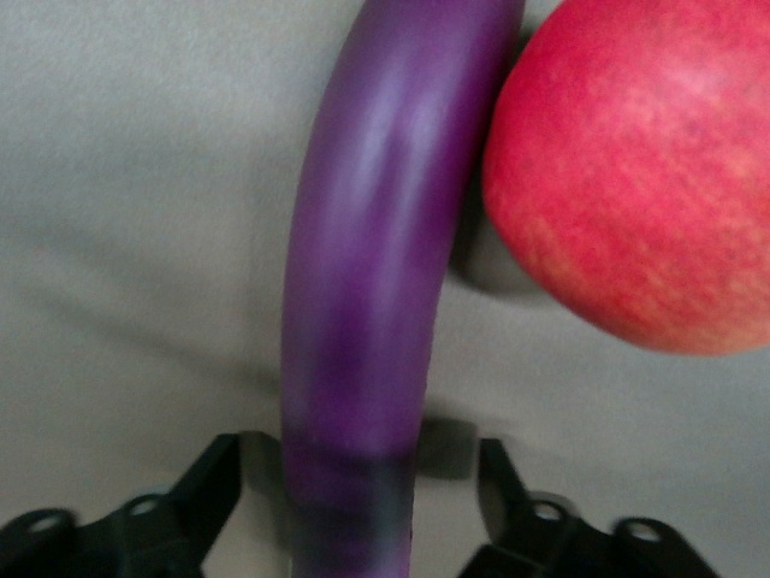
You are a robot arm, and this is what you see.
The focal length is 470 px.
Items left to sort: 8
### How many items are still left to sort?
8 items

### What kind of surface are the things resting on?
A plain, light grey surface

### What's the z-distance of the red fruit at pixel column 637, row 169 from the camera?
7 cm

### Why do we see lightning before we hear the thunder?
Light travels much faster than sound, so the flash reaches us first.

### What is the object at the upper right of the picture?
A round red fruit

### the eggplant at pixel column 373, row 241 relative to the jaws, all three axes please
Right: 1 cm; up: 8 cm; back: 6 cm

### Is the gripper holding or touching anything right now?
The gripper's open jaws are on either side of a long purple object, but it doesn't look like they have closed on it.

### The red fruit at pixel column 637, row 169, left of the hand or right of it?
Right

